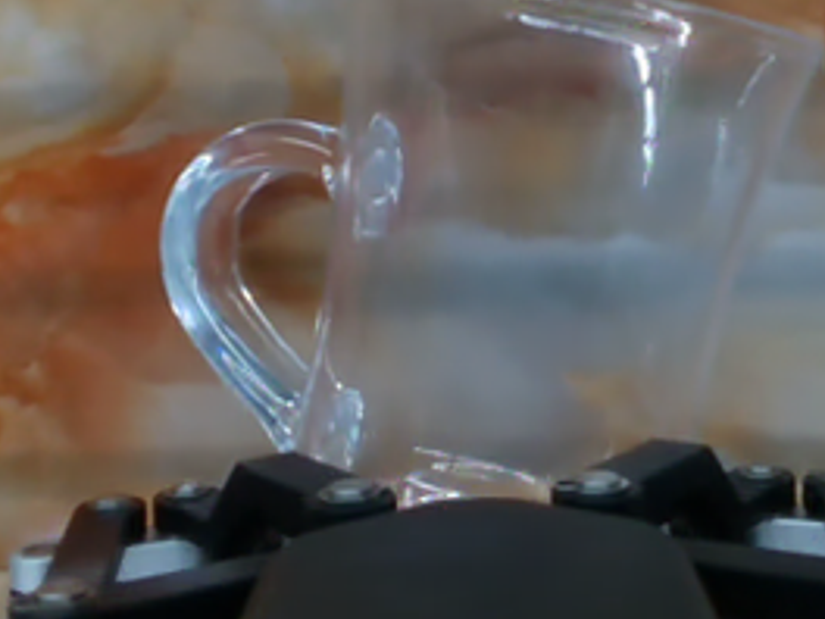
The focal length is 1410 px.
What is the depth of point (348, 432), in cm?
30.9
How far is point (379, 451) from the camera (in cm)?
30.9
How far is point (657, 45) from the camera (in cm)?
31.1
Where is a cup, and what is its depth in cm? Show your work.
Pixel: (539, 164)
Endpoints: (220, 138), (723, 310)
Apparent size = sqrt((723 - 220)^2 + (310 - 138)^2) = 532 px
Actual size ≈ 11.7 cm
Depth = focal length * actual size / apparent size = 1410 * 11.7 / 532 = 31.0 cm
